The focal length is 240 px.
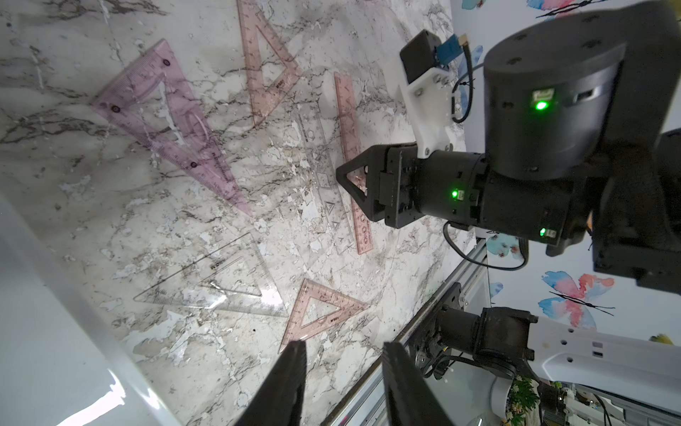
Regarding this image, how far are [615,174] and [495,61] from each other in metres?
0.076

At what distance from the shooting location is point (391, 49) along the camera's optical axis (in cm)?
36.3

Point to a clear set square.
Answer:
(221, 284)

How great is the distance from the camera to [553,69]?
9.5 centimetres

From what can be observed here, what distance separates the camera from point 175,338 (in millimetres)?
173

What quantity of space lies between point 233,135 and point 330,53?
15.7 cm

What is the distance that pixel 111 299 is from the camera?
15.1cm

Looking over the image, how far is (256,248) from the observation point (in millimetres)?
216

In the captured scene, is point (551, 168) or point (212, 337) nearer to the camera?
point (551, 168)

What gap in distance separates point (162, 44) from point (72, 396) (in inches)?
8.53

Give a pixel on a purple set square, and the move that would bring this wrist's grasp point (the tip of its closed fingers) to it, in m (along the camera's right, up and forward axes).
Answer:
(166,121), offset (-0.127, 0.115, 0.076)

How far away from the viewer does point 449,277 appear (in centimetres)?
50.5

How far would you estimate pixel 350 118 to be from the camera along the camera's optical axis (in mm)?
301

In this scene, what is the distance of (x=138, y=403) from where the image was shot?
6.27 inches

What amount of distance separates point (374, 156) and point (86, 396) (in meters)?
0.243

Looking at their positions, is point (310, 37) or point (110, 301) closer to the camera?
point (110, 301)

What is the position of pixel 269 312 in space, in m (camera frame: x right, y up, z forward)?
(-0.069, -0.084, 0.224)

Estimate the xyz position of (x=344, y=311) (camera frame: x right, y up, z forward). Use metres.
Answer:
(0.002, -0.108, 0.292)

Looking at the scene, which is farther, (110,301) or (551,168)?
(110,301)
